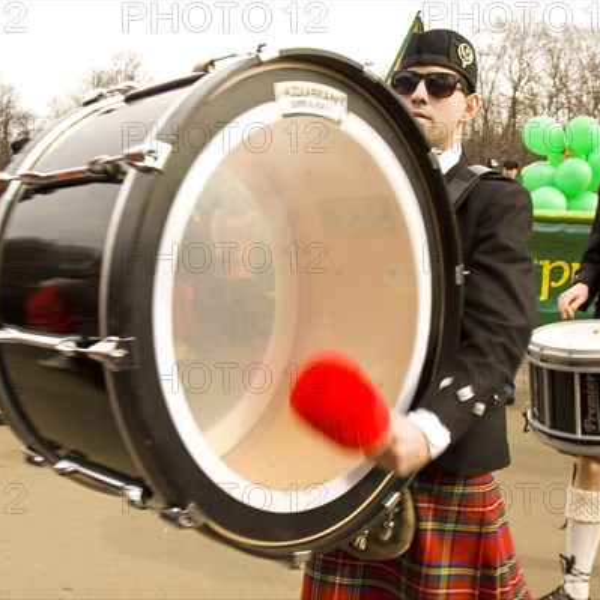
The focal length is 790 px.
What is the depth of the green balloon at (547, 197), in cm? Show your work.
Edges: (531, 199), (566, 199)
Physical size ≈ 36.9 cm
Size in pixels = 566 - 531 = 35 px
Depth = focal length · physical size / size in pixels = 790 · 36.9 / 35 = 832.9 cm
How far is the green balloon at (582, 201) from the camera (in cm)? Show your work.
Edges: (568, 201), (597, 201)
Physical size ≈ 30.7 cm
Size in pixels = 597 - 568 = 29 px
Depth = focal length · physical size / size in pixels = 790 · 30.7 / 29 = 836.3 cm
